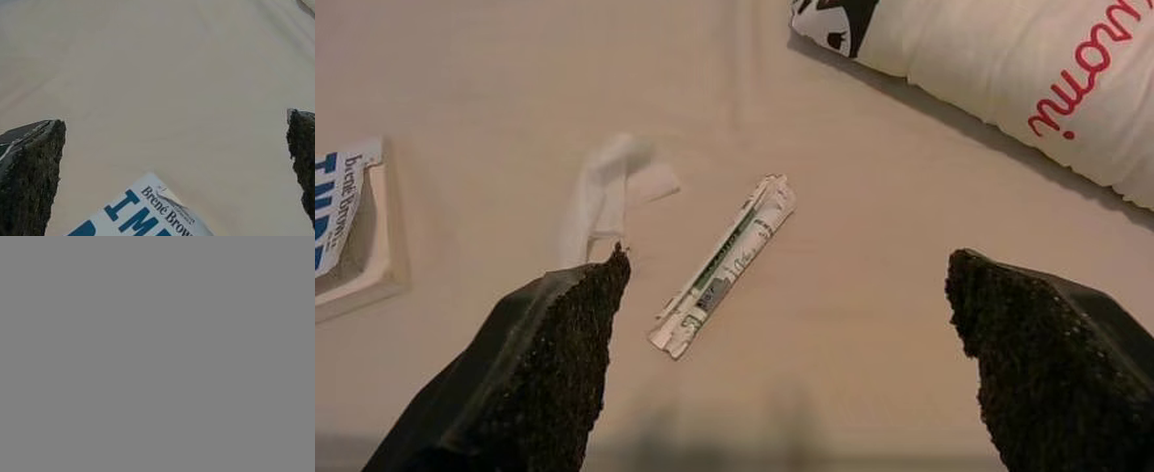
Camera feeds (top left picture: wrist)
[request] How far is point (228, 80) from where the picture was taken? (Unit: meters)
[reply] Approx. 0.56 meters
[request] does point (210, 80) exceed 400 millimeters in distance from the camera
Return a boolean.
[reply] True
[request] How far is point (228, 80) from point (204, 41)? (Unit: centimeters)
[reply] Approx. 12 centimeters
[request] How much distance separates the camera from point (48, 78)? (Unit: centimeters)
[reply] Approx. 66 centimeters
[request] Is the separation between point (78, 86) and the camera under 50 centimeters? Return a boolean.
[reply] False
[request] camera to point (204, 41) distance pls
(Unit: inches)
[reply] Approx. 25 inches
